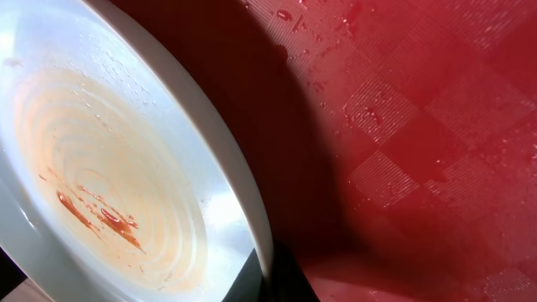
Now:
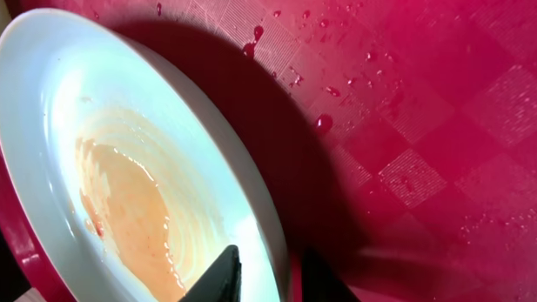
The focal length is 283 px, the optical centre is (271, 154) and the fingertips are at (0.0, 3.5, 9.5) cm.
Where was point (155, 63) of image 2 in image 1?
[97, 5]
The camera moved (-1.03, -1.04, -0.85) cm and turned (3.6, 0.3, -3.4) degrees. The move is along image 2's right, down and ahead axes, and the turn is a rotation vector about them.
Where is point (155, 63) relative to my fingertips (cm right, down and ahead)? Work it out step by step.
Same point in image 1: (97, 5)
Lens distortion: small
With the camera's turn undone = (97, 5) rotated by (-3.6, -0.3, 3.4) degrees = (109, 17)
Disparity in x = 109 - 155 = -46 px
Pixels from centre = 109 - 271 = -162 px
Depth = (focal length * move right - pixels from centre * move ahead) / disparity = (283 * (-1.03) - (-162) * (-0.85)) / (-46) = (-291.49 - 137.7) / (-46) = -429.19 / (-46) = 9.3 cm
Right of the camera = (x - centre x) * depth / focal length = (155 - 271) * 9.3 / 283 = -3.8 cm
Down from the camera = (y - centre y) * depth / focal length = (63 - 154) * 9.3 / 283 = -3.0 cm
Offset = (right, down, depth) - fingertips = (-3.8, -3.0, 9.3) - (0.0, 3.5, 9.5) = (-3.8, -6.5, -0.2) cm
If I closed now, would that point be between the fingertips? no
